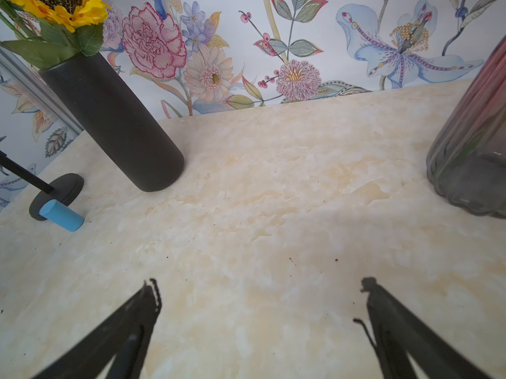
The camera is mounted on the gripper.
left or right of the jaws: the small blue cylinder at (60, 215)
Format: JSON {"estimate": "left"}
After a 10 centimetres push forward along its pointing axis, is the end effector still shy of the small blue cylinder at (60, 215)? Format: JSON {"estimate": true}
